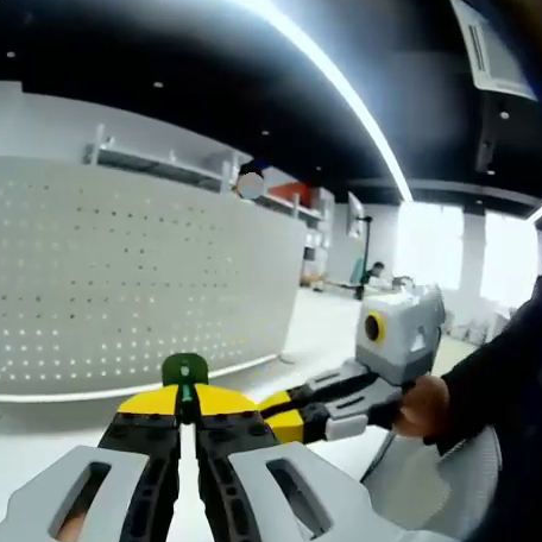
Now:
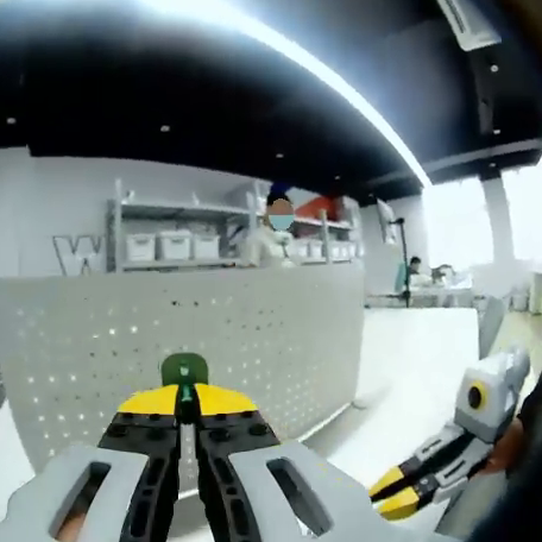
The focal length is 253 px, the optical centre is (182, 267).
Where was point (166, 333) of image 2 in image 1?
[105, 219]
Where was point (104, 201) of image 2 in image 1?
[83, 145]
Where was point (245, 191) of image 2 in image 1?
[223, 160]
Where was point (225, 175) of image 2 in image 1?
[207, 140]
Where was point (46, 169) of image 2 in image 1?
[35, 106]
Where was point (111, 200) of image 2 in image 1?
[90, 144]
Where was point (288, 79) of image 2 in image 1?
[290, 64]
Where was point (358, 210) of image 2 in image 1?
[332, 204]
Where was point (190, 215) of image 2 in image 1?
[164, 172]
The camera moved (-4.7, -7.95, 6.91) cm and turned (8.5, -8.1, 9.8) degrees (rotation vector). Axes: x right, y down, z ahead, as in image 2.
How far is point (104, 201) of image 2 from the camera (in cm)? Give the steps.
In image 1: (83, 145)
Lens distortion: too large to triangulate
Estimated depth ≈ 274.4 cm
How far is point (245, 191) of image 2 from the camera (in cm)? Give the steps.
In image 1: (223, 160)
Lens distortion: too large to triangulate
Estimated depth ≈ 301.5 cm
